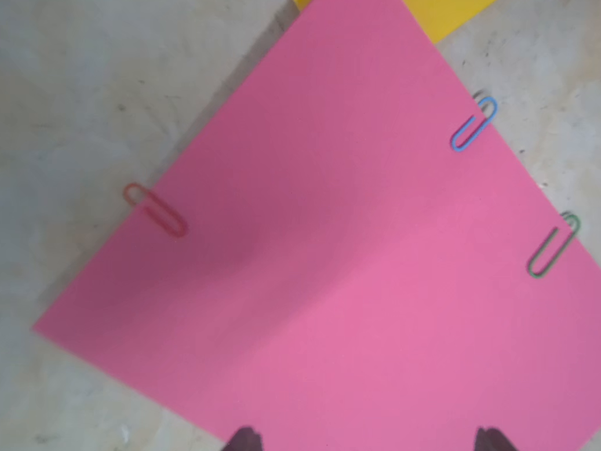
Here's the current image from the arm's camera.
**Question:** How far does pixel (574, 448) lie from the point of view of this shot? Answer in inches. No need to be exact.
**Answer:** 6 inches.

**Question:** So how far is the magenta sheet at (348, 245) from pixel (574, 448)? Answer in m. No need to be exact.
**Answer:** Close to 0.14 metres.

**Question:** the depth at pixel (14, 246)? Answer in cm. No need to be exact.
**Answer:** 13 centimetres.

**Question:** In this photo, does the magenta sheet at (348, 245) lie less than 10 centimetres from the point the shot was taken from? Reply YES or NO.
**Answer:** NO

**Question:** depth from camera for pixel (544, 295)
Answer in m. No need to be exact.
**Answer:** Estimated at 0.14 metres.

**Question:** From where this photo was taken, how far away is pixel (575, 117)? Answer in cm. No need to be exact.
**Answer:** Looks like 13 centimetres.

